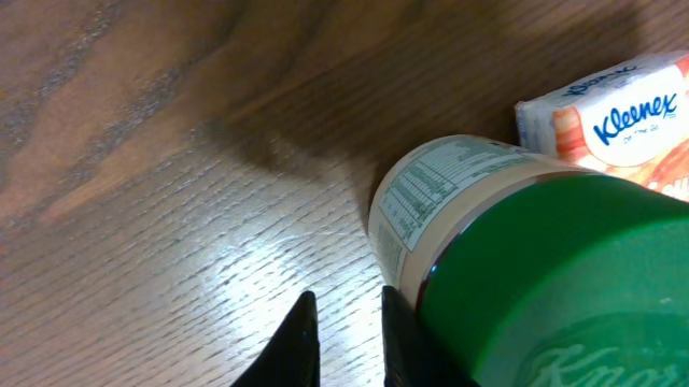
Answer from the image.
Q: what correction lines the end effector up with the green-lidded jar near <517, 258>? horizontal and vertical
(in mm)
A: 32mm to the right, 34mm up
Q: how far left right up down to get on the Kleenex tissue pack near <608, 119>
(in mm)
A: 82mm to the right, 47mm up
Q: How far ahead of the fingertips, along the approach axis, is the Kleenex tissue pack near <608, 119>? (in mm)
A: 35mm
